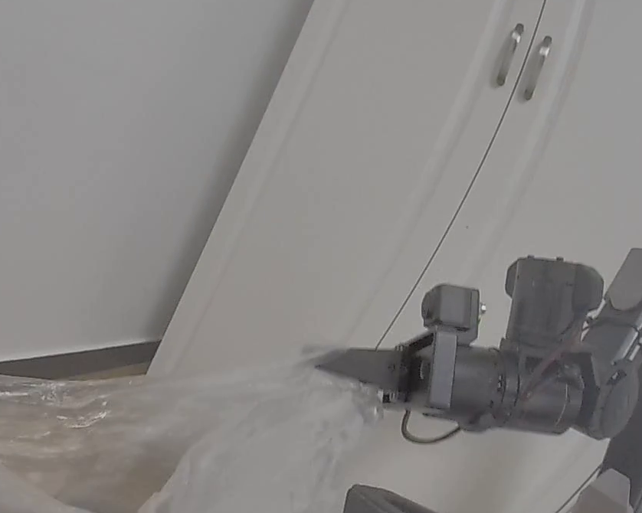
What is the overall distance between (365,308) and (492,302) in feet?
0.645

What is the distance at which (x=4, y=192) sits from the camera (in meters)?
0.557

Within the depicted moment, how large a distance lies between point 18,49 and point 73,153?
229mm

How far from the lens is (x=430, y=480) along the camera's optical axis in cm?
61.2

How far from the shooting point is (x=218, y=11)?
0.790 m

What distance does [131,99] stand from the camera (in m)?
0.716

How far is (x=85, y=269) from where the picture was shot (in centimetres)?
80.9

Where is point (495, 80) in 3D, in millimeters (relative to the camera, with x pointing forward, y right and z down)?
(617, 282, -265)

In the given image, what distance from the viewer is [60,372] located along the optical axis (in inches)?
34.48

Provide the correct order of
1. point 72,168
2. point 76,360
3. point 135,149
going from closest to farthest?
point 72,168 → point 135,149 → point 76,360

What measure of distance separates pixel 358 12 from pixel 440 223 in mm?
405

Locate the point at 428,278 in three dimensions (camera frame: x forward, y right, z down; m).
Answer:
(0.642, 0.166, 0.031)

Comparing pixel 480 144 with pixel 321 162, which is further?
pixel 321 162

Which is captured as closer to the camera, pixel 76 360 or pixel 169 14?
pixel 169 14

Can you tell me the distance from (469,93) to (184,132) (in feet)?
1.964

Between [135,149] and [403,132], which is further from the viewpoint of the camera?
[135,149]

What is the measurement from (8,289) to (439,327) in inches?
31.22

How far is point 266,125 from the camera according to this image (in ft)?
2.496

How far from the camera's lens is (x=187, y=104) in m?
0.847

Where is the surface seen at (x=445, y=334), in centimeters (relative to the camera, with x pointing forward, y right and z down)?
(28.3, 8.7, 5.1)

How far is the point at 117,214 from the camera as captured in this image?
2.688ft

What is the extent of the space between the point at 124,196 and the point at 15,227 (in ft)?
0.860

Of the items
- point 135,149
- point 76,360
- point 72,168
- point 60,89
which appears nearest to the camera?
point 60,89
